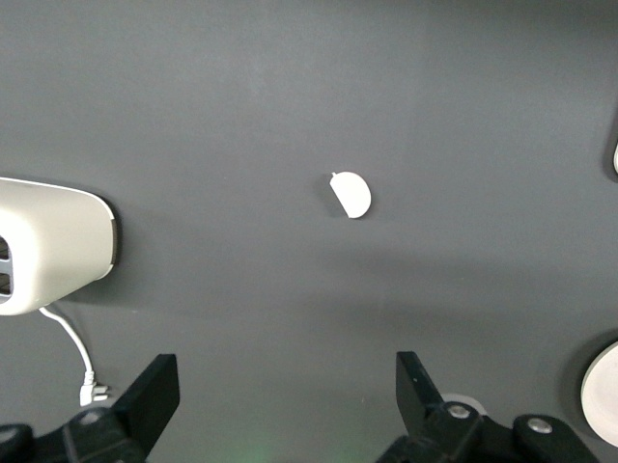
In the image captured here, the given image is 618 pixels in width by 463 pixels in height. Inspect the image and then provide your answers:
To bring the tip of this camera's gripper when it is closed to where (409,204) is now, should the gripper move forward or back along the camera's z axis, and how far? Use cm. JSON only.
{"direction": "forward", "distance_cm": 36.0}

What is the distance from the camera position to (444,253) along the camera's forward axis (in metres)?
0.535

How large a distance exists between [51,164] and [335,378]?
21.17 inches

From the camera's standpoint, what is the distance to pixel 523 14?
46.2cm

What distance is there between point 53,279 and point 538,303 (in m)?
0.648

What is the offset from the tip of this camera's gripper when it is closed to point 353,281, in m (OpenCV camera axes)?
(0.072, 0.005, 0.390)

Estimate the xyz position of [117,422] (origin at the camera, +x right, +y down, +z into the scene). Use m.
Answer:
(-0.057, 0.054, 0.108)

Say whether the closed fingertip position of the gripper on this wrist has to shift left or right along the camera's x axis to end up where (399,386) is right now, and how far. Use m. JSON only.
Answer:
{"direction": "right", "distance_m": 0.044}

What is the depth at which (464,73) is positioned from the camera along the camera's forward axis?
18.96 inches

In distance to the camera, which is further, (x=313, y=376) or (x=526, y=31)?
(x=313, y=376)

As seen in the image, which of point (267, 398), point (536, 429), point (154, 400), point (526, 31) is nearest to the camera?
point (536, 429)

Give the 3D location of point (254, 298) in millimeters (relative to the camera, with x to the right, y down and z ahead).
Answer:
(-88, 96, 572)

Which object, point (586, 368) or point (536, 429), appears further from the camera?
point (586, 368)

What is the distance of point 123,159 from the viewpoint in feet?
1.762

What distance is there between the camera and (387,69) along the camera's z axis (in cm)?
48.7

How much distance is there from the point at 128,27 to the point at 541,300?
69.1 cm

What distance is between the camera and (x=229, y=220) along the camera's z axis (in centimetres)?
54.7

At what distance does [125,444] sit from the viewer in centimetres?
9.0

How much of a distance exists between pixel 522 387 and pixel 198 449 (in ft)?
1.786

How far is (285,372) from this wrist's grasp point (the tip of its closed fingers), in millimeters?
461

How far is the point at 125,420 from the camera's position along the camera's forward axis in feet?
0.372

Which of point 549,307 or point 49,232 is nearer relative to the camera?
point 49,232

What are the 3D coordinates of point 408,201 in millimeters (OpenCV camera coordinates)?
(135, -48, 523)

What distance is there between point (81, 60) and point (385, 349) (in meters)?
0.603

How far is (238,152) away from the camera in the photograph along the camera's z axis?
1.721ft

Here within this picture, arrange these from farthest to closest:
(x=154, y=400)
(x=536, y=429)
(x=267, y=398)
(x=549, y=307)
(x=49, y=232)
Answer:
(x=267, y=398) → (x=549, y=307) → (x=49, y=232) → (x=154, y=400) → (x=536, y=429)

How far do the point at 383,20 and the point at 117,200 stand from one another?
0.447 m
